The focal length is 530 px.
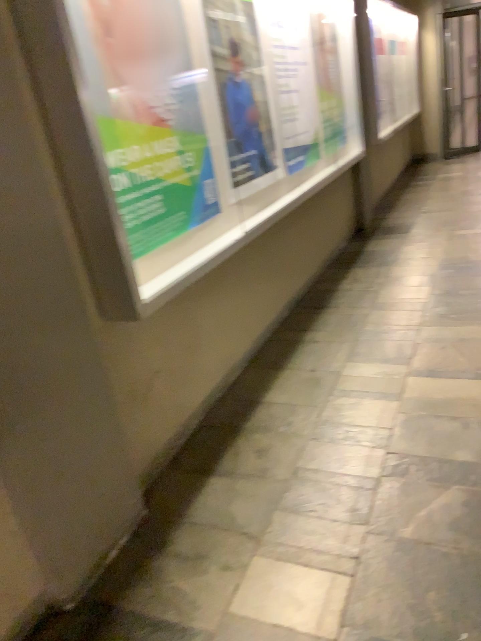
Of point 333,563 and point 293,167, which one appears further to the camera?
point 293,167

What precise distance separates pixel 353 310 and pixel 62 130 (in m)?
2.33

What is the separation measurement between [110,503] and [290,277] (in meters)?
2.24

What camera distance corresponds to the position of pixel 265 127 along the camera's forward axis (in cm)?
316

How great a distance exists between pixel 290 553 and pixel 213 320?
4.08ft

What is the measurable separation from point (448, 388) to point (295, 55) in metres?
2.47

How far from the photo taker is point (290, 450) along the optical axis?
2.25m

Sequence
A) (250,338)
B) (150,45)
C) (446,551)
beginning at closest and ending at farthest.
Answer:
(446,551)
(150,45)
(250,338)

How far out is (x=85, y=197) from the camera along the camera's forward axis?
70.0 inches

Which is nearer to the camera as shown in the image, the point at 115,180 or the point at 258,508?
the point at 115,180

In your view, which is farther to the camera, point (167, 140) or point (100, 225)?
point (167, 140)

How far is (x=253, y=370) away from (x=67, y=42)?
187 centimetres

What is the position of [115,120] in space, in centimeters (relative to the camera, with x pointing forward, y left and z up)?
(190, 44, 69)

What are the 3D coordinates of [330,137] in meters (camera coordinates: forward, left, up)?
(4.38, -0.75, 1.45)

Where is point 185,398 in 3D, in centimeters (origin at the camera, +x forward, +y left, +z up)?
(244, 25, -39)

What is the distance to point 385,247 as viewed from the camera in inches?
187

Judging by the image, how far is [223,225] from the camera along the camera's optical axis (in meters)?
2.67

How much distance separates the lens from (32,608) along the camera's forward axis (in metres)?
1.62

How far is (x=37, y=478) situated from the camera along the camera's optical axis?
157 centimetres

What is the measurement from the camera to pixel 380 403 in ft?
8.09

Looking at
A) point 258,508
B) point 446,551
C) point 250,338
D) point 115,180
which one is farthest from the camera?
point 250,338

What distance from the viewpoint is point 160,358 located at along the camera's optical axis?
2.24 meters

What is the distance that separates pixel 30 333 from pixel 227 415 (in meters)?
1.27
